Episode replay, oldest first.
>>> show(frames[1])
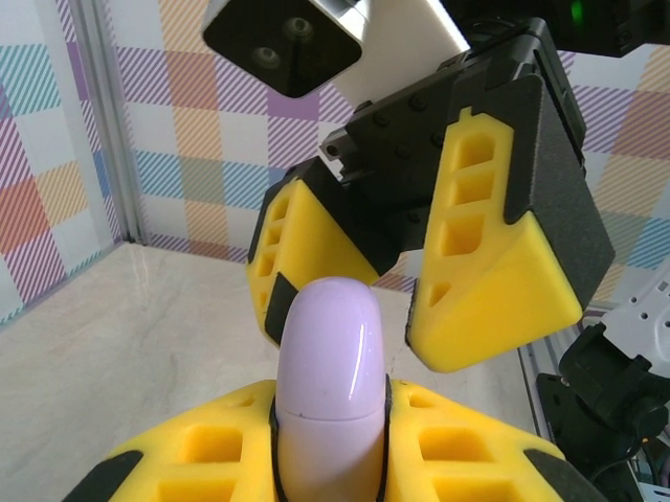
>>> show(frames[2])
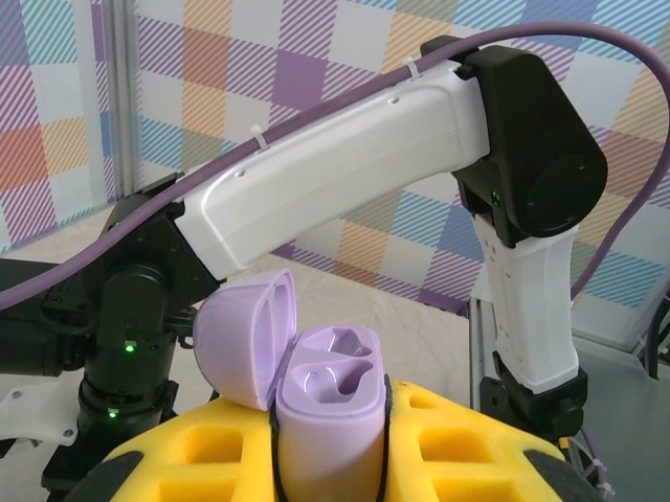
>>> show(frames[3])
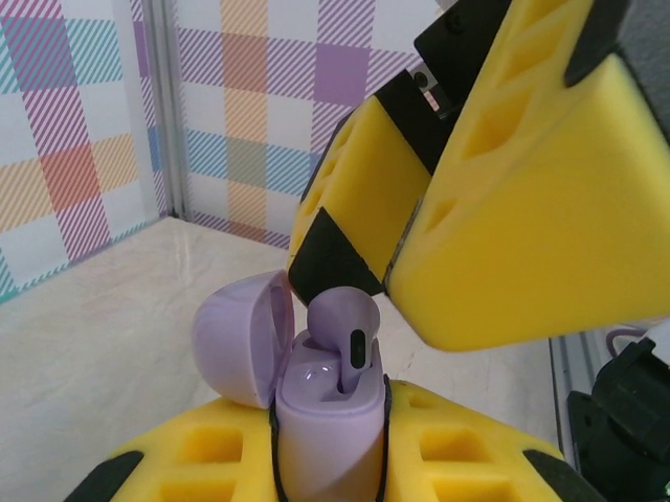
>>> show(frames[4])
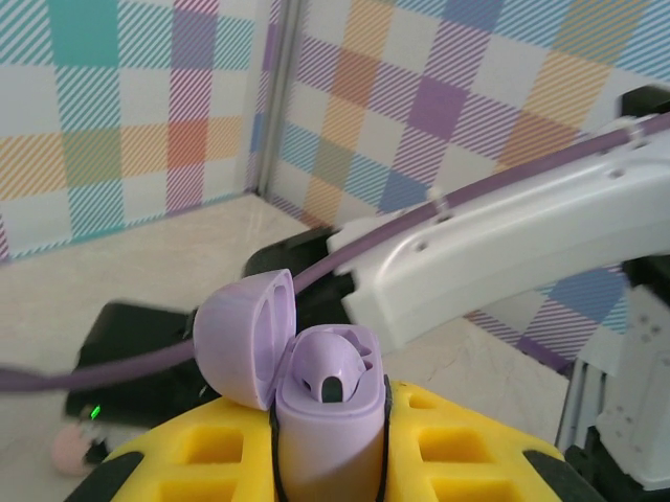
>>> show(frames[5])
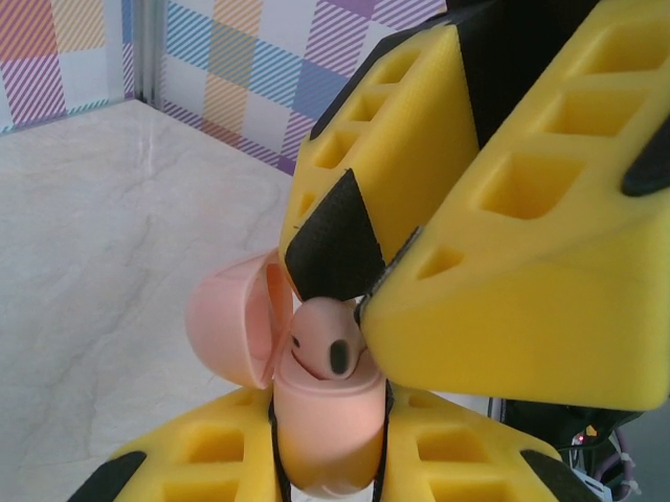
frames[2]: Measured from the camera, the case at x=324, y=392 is 8.1 cm away.
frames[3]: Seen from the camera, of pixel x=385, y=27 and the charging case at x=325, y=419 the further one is pixel x=385, y=27.
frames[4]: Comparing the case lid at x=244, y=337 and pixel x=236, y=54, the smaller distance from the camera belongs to the case lid at x=244, y=337.
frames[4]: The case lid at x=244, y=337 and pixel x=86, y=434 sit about 30.7 cm from each other.
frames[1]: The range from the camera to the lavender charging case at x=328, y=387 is 6.6 cm.
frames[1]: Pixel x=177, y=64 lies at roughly 67.6 cm from the camera.
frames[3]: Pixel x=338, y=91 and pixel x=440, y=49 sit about 57.9 cm from each other.
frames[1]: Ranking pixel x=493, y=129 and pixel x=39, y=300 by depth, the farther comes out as pixel x=39, y=300.
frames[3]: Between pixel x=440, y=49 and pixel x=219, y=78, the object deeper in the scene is pixel x=219, y=78.
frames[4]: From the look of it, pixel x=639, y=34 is 53.5 cm from the camera.
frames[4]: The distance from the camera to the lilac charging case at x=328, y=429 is 6.6 cm.
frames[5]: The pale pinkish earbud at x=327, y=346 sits 6.5 cm from the camera.
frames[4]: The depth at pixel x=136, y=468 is 5.8 cm.
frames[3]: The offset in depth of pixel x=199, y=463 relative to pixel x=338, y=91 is -59.6 cm.
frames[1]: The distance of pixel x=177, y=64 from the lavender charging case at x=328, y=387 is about 73.9 cm.
